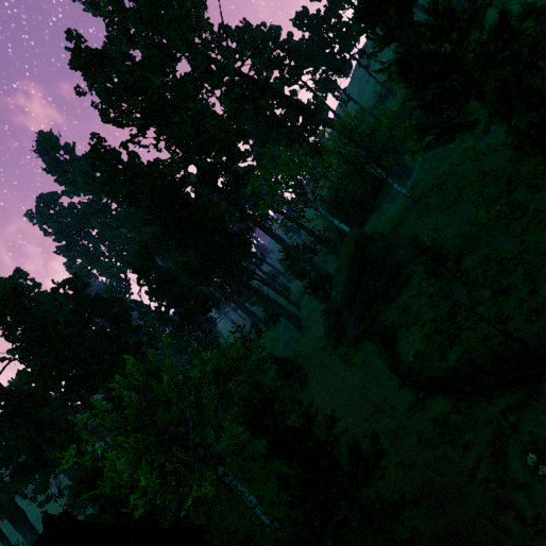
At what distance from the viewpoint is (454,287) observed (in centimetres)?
1844

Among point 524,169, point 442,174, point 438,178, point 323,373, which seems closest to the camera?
point 524,169

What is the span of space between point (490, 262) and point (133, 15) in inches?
2029

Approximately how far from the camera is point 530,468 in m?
8.15

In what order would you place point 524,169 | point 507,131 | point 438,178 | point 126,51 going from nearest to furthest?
point 507,131 < point 524,169 < point 438,178 < point 126,51

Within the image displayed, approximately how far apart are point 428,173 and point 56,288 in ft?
160

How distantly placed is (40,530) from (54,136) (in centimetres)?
9190

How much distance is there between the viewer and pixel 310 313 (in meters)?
41.8

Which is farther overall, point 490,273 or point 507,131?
point 490,273

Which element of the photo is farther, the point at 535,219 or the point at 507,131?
the point at 535,219

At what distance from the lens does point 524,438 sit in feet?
29.3

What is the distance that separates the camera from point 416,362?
1631 cm

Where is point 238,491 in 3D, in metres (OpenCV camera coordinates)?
(-1.46, 9.08, 14.64)

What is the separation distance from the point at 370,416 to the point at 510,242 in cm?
1108

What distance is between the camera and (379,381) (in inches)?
748

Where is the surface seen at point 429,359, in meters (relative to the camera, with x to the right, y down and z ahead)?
(7.05, 3.87, 15.63)

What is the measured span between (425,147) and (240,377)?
15131 mm

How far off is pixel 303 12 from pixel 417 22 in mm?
35821

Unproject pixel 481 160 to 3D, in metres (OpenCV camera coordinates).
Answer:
(15.45, -8.35, 25.02)

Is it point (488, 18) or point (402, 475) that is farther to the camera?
point (488, 18)

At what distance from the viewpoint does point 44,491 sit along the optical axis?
44.6 meters

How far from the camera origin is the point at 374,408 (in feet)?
58.3

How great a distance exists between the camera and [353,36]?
186 feet
